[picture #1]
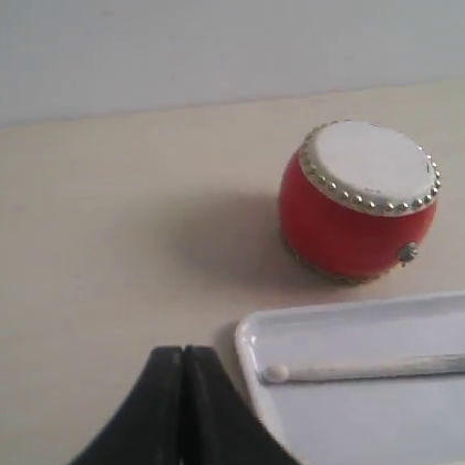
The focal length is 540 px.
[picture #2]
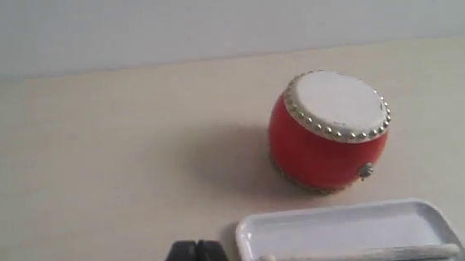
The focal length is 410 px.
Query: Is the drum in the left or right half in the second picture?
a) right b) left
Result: a
